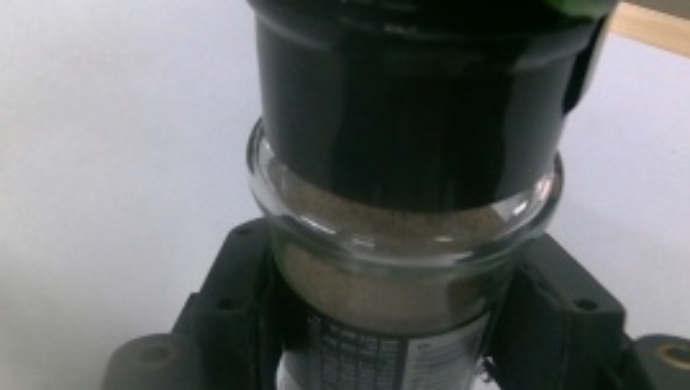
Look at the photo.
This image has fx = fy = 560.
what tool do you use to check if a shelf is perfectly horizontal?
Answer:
a spirit level
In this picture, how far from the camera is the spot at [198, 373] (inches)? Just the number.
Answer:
2.4
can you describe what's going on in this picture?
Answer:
a clear jar with brownish powder in it is held between two black gripper fingers. a dark, shiny object with a bit of green on it sits at the top of the jar. the background is a plain pale surface, with a strip of light brown in the top right corner.
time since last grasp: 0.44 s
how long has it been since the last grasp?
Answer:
it's been 0.44 s since the last grasp.
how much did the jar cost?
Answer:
can't tell from the photo
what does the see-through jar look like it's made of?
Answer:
clear glass, it seems
